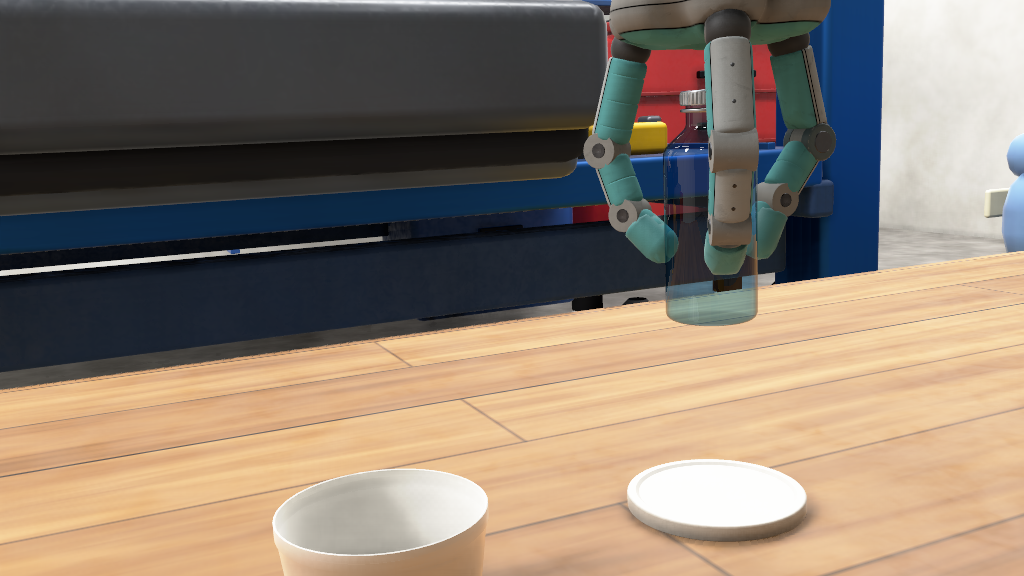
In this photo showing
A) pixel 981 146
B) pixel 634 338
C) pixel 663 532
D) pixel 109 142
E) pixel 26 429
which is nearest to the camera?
pixel 663 532

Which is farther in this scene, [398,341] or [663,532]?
[398,341]

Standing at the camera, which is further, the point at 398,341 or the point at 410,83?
the point at 410,83

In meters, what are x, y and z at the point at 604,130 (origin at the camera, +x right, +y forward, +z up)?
(0.055, 0.547, 0.093)

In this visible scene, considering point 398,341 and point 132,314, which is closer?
point 398,341

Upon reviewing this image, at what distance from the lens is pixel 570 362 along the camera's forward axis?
90.2 cm

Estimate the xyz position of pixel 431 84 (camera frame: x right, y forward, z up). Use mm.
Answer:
(-174, 2001, 440)

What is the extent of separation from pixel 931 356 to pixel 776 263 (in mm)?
2367

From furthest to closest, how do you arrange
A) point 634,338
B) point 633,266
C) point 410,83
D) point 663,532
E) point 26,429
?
point 633,266, point 410,83, point 634,338, point 26,429, point 663,532

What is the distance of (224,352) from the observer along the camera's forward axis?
466.9 cm

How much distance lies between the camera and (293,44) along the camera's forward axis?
6.131 ft

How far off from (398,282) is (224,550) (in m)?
2.102

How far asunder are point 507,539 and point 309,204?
1.889 m

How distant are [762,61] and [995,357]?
14.218 ft

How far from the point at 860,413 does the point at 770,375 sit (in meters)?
0.123

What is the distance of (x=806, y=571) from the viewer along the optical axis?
18.39 inches

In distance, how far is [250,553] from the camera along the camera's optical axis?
1.689 feet

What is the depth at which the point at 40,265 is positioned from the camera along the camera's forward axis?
4.201 meters

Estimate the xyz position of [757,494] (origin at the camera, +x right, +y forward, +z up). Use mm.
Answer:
(145, 548, -122)

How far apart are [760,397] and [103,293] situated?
1.956 meters

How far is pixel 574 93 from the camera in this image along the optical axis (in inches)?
84.58

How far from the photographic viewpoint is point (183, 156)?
1876mm

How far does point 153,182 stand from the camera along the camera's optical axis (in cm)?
188.3
